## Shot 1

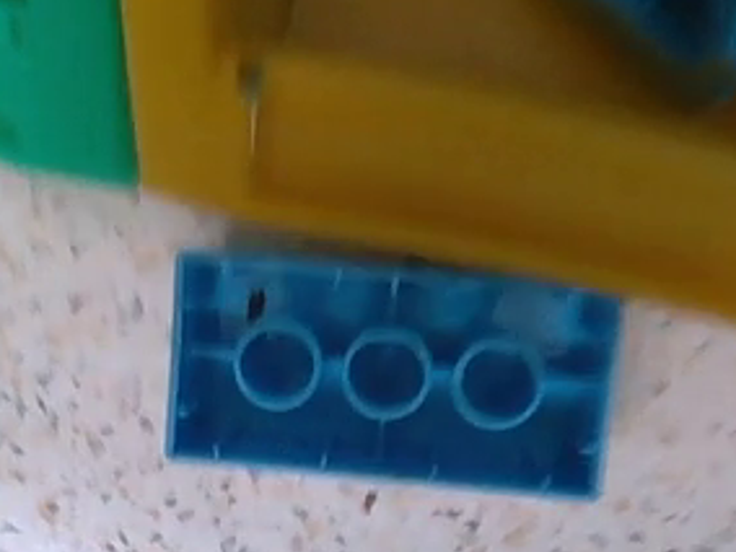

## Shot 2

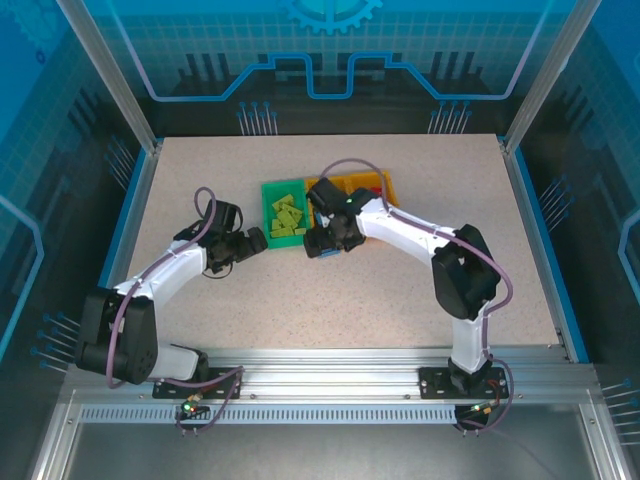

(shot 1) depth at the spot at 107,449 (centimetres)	17
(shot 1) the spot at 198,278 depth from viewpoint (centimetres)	15
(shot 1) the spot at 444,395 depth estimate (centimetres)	15
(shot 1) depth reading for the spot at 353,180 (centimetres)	13
